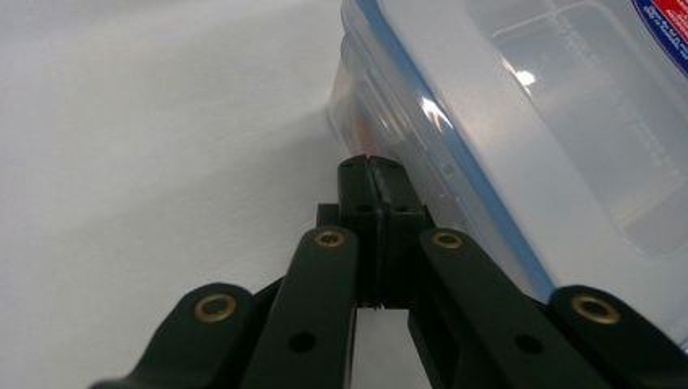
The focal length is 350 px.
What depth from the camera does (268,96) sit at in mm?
144

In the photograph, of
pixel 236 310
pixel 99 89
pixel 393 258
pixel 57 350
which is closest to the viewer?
pixel 236 310

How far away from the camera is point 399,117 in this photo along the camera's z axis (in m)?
0.10

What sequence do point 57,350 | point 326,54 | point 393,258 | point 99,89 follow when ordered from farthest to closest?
point 326,54 → point 99,89 → point 57,350 → point 393,258

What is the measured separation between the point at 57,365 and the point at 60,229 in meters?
0.04

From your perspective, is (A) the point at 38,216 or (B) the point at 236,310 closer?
(B) the point at 236,310

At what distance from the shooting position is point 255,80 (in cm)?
14.5

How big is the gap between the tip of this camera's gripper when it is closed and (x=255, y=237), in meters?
0.05

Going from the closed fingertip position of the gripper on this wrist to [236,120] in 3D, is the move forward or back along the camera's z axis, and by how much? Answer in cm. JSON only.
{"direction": "forward", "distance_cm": 3.1}

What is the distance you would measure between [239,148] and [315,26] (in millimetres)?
69

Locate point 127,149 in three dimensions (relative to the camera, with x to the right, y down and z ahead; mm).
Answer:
(-79, -16, 127)

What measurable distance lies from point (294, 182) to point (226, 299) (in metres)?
0.08

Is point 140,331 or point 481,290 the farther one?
point 140,331

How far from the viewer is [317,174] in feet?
0.46

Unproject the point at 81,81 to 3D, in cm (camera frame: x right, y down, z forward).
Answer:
(-9.8, -4.2, 13.0)

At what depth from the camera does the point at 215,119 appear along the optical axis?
0.449 feet

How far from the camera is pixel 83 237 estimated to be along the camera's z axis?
0.12m

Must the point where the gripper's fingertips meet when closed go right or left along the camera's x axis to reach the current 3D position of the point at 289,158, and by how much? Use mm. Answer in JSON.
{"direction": "left", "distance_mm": 26}

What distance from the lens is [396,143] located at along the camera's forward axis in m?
0.11

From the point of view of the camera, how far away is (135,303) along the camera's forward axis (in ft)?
0.37

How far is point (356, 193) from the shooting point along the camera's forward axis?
92mm

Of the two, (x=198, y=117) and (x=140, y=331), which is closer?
(x=140, y=331)

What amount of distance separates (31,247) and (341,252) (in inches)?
4.22

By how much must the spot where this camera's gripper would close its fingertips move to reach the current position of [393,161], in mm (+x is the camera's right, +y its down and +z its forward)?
(11, -6, 6)

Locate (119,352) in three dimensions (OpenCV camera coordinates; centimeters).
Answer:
(-7.0, 4.9, 10.9)

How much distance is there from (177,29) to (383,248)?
12.8 cm

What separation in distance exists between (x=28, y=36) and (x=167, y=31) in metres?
0.05
